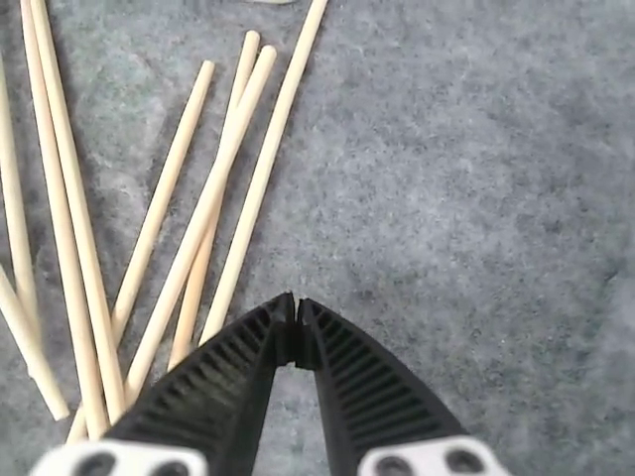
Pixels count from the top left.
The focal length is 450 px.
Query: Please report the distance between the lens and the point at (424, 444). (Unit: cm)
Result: 7.8 cm.
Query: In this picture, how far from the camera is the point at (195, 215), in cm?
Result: 15.7 cm.
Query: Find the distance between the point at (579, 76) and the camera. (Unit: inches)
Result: 6.5 in.
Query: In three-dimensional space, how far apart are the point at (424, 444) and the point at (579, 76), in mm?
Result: 149 mm.
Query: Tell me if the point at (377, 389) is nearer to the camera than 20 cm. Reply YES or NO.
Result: YES.
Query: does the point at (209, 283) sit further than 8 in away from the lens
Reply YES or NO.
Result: NO.
